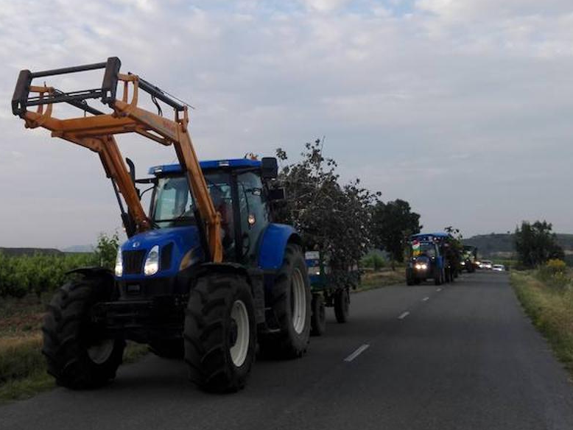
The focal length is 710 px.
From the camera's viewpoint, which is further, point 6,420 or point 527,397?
point 527,397

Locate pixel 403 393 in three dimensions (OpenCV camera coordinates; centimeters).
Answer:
(139, 213, 870)

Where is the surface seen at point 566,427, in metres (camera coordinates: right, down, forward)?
(2.74, 2.09, 7.30)

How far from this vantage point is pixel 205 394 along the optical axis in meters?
8.37

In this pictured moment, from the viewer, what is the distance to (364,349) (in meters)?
12.7

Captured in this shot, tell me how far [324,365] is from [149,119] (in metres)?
4.84

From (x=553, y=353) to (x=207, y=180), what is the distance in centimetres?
692

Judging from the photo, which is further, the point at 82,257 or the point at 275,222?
the point at 82,257

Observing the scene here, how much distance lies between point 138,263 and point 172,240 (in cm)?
53

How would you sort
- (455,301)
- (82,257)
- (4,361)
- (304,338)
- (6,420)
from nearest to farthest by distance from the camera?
(6,420), (4,361), (304,338), (455,301), (82,257)

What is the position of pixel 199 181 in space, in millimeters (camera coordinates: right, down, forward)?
(-1096, -423, 8952)

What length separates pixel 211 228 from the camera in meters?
9.18

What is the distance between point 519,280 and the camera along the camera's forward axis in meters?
47.8

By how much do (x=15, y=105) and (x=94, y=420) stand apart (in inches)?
139

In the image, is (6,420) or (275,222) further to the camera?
(275,222)

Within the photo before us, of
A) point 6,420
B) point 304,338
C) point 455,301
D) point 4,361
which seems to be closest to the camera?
point 6,420

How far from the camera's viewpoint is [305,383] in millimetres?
9177

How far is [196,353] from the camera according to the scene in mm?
7983

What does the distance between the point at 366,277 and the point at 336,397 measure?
1628 inches

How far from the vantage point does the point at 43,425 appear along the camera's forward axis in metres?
6.85

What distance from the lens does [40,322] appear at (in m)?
17.6

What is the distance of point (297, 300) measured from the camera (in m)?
12.1

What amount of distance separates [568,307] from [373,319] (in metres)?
8.04
